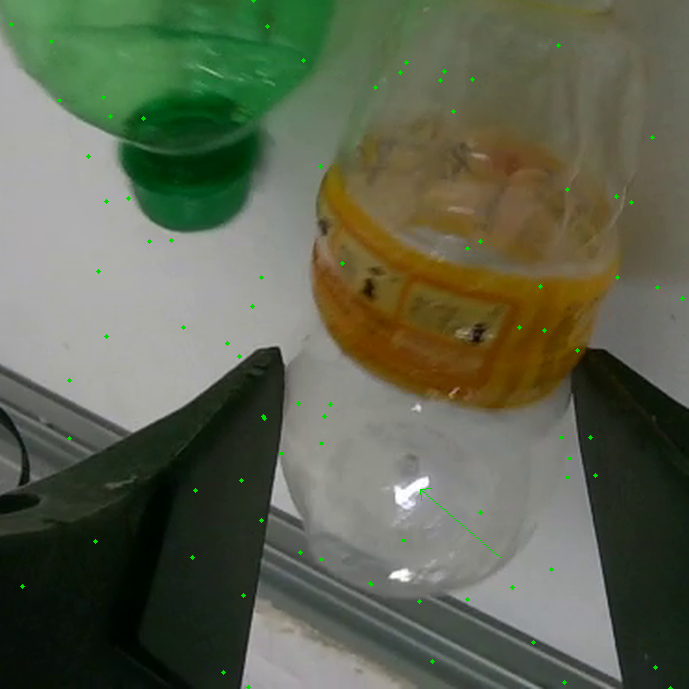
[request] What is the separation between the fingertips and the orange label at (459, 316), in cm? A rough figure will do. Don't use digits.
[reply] four centimetres
